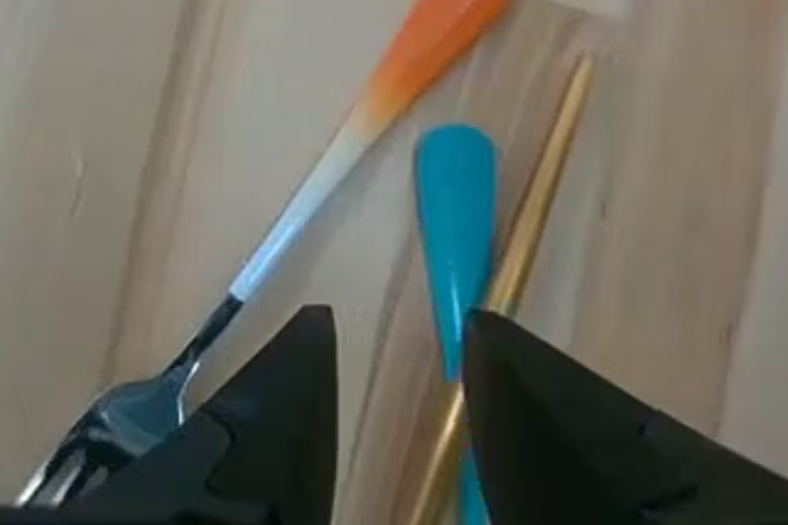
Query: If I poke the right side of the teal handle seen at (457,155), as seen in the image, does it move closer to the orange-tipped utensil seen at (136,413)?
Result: yes
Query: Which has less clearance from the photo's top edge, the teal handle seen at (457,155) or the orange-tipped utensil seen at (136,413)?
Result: the teal handle
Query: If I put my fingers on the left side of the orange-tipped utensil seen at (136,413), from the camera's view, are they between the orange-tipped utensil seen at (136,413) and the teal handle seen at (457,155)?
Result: no
